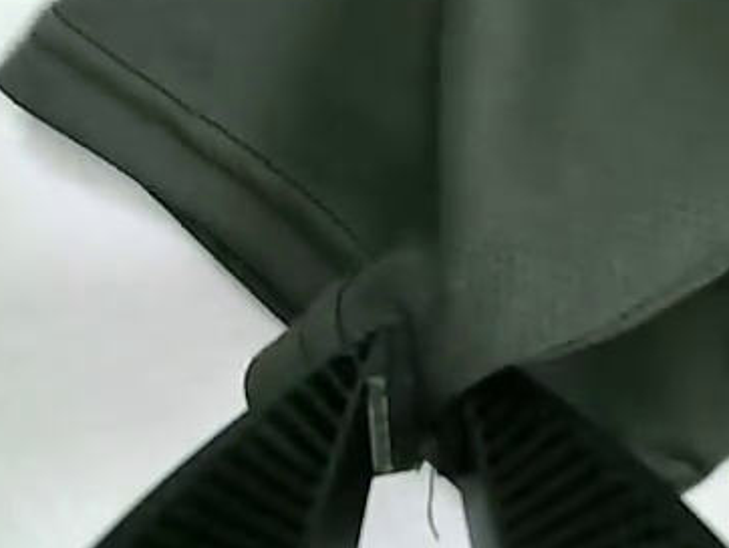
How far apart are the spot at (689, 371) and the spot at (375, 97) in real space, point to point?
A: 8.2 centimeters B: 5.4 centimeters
A
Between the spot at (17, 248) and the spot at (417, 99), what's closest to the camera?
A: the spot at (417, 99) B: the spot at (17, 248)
A
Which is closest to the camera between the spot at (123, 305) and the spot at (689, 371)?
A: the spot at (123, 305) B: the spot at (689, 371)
B
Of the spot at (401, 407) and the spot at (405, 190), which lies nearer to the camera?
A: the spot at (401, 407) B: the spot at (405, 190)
A
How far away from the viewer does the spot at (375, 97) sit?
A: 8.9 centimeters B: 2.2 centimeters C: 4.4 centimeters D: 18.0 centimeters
D
